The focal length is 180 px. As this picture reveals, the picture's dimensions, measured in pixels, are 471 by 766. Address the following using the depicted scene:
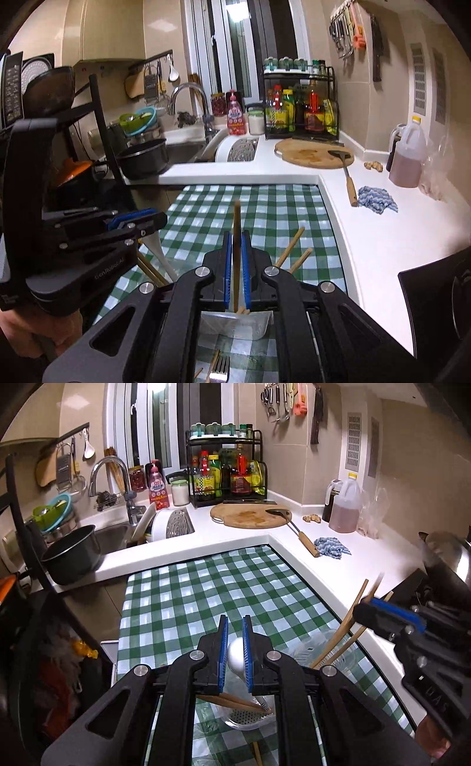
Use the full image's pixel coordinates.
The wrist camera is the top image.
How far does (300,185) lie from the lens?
58.8 cm

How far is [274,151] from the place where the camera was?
0.742 meters

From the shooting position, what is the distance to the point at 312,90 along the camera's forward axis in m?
0.757

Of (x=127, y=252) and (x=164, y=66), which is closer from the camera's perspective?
(x=127, y=252)

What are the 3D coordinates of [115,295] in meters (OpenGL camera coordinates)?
(-0.267, -0.230, -0.290)

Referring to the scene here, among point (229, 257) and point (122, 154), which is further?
point (122, 154)

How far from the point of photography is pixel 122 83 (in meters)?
0.958

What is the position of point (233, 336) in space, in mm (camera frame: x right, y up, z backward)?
(-2, -233, -226)

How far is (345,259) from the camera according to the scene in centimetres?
28.8

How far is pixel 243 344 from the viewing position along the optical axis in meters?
0.215

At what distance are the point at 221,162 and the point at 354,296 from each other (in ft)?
2.153

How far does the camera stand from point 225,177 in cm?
62.6

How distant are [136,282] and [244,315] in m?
0.299

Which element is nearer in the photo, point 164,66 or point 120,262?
point 120,262

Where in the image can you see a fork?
(221, 368)

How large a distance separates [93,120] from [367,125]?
1423 millimetres

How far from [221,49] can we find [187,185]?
95.1 centimetres

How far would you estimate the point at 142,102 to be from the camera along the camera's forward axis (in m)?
1.081
